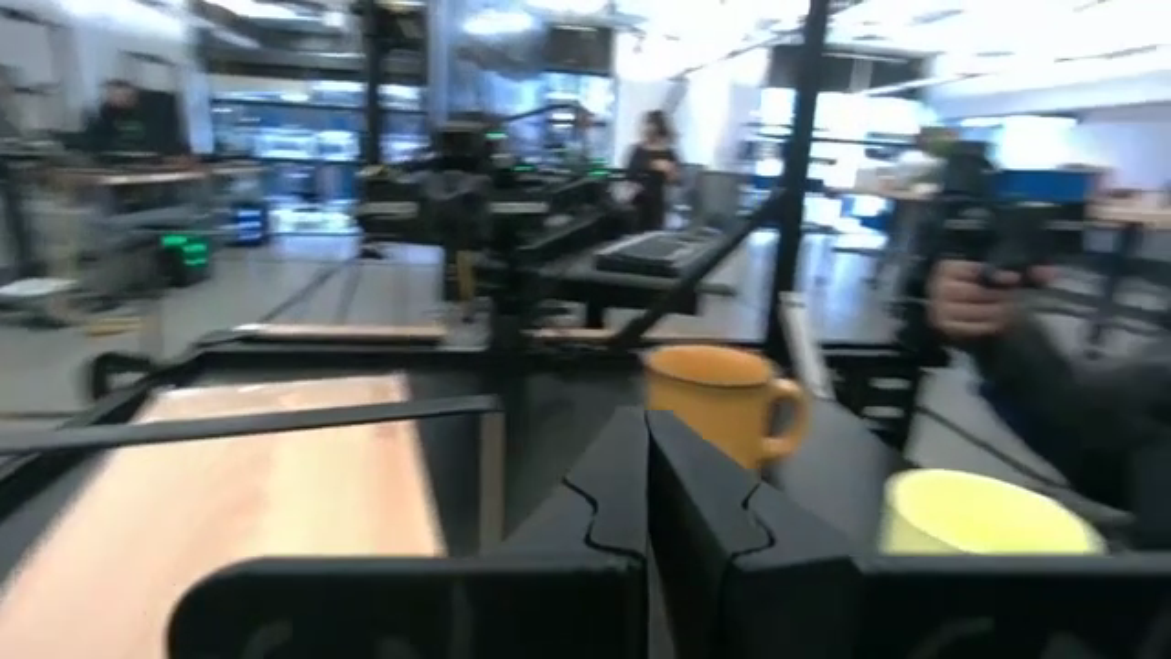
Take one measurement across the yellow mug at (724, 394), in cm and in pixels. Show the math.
Actual size: about 14.7 cm
Edge pixels: (653, 350), (799, 441)
Size in the image = sqrt((799 - 653)^2 + (441 - 350)^2) = 172 px
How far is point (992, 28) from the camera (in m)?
3.897
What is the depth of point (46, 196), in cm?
317.9
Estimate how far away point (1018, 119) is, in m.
3.918
